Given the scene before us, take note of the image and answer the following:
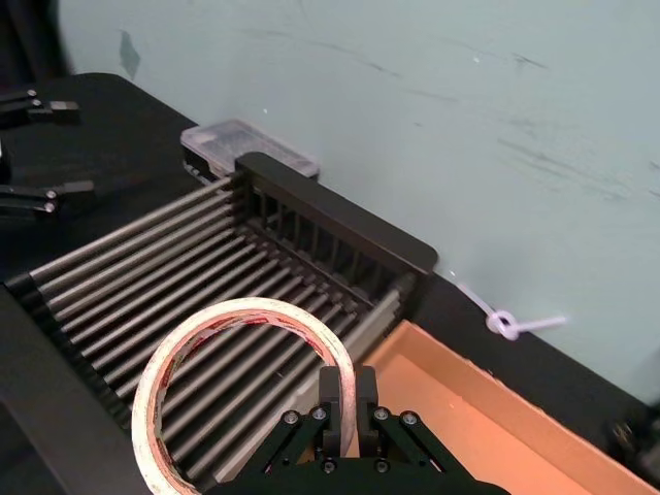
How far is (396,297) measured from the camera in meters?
0.30

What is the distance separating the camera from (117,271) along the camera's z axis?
33.3 cm

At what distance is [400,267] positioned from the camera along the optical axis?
1.031 feet

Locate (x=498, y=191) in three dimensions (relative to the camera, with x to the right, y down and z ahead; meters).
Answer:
(0.140, -0.053, 0.341)

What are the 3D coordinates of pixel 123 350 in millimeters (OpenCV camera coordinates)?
(-162, 75, 312)

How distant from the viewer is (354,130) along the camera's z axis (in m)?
0.42

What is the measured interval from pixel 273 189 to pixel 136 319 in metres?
0.16

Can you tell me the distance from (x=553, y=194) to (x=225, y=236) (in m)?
0.30

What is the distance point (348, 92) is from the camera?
40.4cm

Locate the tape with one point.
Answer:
[238, 307]

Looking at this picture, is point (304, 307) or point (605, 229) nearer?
point (605, 229)

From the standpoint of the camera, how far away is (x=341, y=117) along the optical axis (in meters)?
0.42

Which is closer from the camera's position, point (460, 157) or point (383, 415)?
point (383, 415)

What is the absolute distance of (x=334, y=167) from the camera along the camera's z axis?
46.5cm

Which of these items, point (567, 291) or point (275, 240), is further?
point (275, 240)

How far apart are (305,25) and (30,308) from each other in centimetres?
34.7

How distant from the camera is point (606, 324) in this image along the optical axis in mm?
329

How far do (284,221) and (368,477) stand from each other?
0.30 meters
